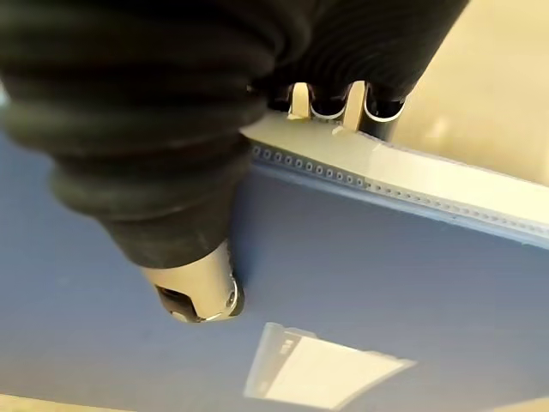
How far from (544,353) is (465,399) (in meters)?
0.055

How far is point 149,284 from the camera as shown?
0.111 meters

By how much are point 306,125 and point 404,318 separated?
9.1 cm

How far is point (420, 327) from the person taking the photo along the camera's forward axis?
120 mm

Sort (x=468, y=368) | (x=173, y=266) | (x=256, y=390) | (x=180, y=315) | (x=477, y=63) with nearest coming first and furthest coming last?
(x=173, y=266), (x=180, y=315), (x=468, y=368), (x=256, y=390), (x=477, y=63)

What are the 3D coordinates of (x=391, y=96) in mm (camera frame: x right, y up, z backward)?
(48, 45, -100)

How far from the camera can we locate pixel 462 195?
0.288 ft

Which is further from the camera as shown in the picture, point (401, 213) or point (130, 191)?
point (401, 213)

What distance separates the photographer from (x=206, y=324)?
4.80 inches

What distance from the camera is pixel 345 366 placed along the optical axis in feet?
0.474

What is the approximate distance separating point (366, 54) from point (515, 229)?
0.076m

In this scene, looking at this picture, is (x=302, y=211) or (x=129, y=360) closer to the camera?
(x=302, y=211)

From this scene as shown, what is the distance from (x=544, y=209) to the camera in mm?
90

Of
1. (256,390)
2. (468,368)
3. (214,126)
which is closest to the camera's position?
(214,126)

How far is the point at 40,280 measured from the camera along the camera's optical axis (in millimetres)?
112

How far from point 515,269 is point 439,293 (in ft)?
0.087

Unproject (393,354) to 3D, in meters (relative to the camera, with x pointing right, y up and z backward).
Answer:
(0.066, -0.068, -0.135)

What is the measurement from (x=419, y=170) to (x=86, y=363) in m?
0.191

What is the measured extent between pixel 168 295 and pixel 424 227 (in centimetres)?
8.6

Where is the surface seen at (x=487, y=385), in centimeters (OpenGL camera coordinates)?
(12.8, -9.5, -15.1)

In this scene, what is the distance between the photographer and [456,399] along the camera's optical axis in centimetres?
16.1

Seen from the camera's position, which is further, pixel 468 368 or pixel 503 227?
pixel 468 368

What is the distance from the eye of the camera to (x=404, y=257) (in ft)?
0.314
